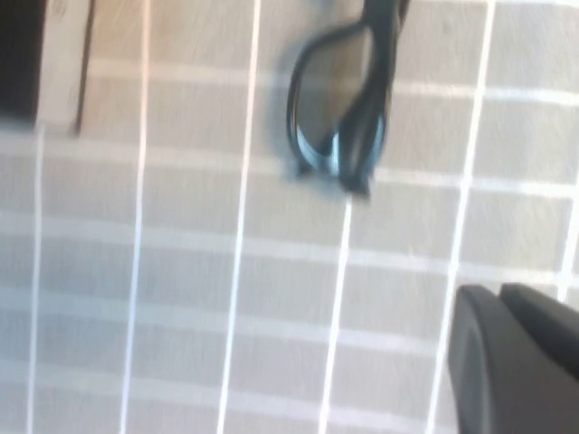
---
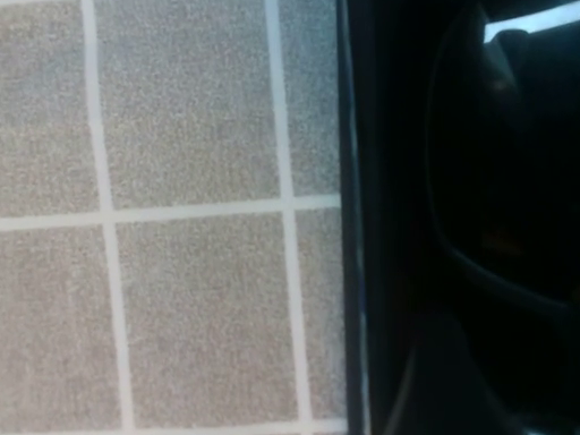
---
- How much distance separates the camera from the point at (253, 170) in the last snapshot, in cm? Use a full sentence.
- The camera is separated from the point at (253, 170) in the last snapshot by 14.7 cm.
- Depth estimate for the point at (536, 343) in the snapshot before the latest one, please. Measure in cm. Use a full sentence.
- The point at (536, 343) in the snapshot before the latest one lies at roughly 9.0 cm from the camera.
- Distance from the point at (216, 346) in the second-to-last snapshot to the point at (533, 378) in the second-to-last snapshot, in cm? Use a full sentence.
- Going straight from the point at (533, 378) in the second-to-last snapshot to the point at (216, 346) in the second-to-last snapshot covers 19.9 cm.
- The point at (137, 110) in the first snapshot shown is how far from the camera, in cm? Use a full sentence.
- By my estimate, the point at (137, 110) in the first snapshot shown is 25.3 cm from the camera.
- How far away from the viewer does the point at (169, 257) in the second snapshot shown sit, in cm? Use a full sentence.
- The point at (169, 257) in the second snapshot shown has a depth from the camera of 15.1 cm.
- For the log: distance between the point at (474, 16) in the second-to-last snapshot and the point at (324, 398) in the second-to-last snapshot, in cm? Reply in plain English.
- Straight-line distance, the point at (474, 16) in the second-to-last snapshot to the point at (324, 398) in the second-to-last snapshot: 18.4 cm.
